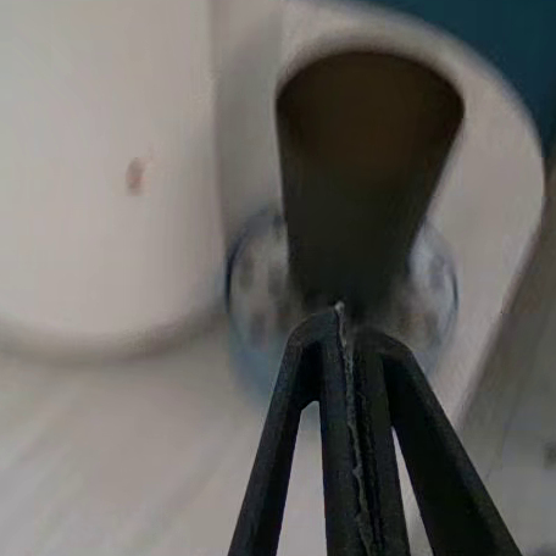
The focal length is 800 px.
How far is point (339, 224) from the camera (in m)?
0.336
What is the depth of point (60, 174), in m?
0.321
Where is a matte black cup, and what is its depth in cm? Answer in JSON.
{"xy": [368, 104], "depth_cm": 35.2}
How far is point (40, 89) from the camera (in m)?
0.285
